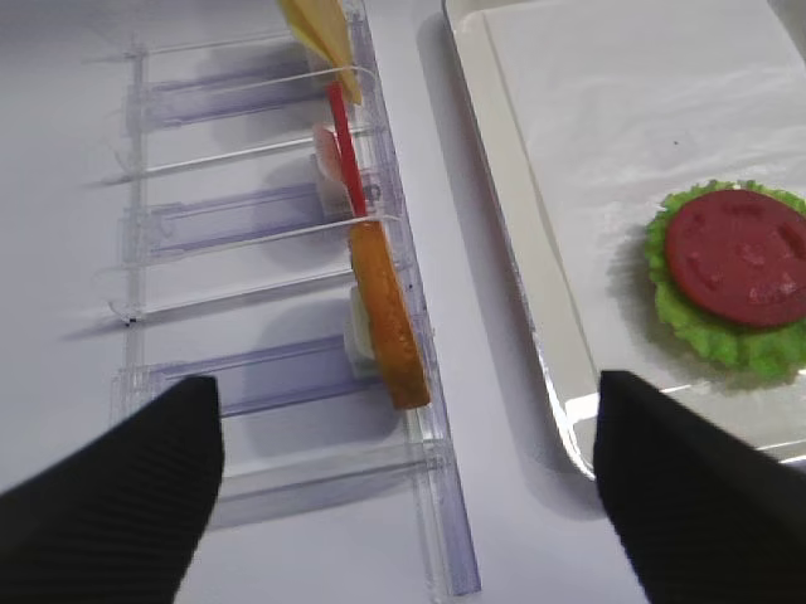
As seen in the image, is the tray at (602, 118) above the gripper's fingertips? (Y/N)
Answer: Y
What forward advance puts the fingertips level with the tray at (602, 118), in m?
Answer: 0.323
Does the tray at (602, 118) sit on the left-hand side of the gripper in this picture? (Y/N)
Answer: N
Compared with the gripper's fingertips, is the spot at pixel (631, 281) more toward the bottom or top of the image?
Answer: top
